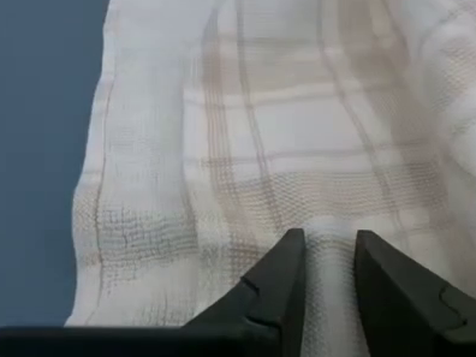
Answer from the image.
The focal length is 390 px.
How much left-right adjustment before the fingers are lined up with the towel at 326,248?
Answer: 0.1 inches to the left
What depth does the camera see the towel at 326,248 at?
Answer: about 4.2 inches
